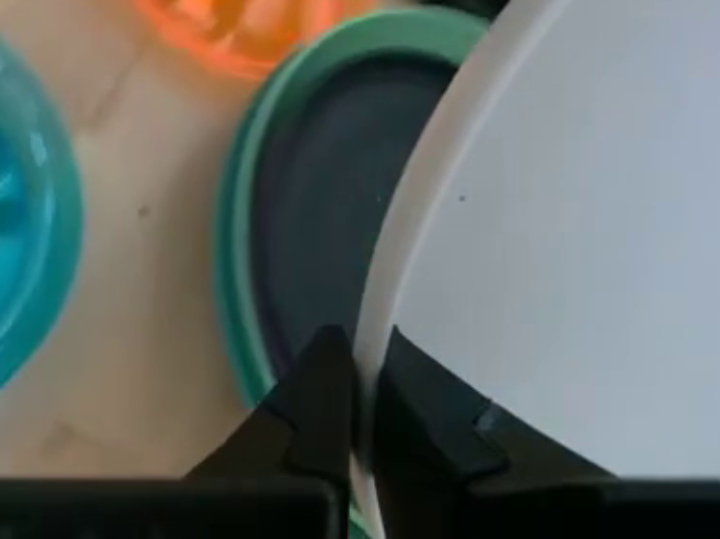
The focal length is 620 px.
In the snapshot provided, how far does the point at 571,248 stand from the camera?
0.121 metres

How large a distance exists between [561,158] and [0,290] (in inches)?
6.65

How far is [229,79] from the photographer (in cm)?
26.6

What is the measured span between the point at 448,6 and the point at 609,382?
28.3cm

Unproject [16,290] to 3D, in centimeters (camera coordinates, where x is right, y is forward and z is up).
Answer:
(-11.0, 18.9, -0.7)

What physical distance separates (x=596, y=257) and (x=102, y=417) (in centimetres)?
15.9

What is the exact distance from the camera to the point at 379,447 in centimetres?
8.9

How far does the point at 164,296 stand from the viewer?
0.224 m

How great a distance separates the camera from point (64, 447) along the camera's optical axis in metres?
0.191

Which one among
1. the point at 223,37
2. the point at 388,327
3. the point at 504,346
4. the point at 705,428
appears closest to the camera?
the point at 388,327

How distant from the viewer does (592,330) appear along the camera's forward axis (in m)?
0.133

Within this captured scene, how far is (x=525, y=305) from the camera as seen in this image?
0.121 m

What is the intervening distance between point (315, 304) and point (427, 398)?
13.8 cm

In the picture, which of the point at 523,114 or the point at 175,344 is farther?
the point at 175,344

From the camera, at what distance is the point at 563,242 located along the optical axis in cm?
12.0

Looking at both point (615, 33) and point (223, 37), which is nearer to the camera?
point (615, 33)

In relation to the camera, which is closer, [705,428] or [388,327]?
[388,327]

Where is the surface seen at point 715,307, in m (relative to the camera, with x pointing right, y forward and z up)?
(0.078, 0.147, -0.008)

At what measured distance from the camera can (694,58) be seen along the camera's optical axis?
0.115 meters

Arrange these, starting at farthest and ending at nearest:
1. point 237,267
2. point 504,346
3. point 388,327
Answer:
point 237,267
point 504,346
point 388,327

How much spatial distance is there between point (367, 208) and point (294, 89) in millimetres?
54

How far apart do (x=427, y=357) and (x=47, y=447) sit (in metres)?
0.150

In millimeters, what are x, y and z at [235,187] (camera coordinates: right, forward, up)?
(-41, 201, 27)
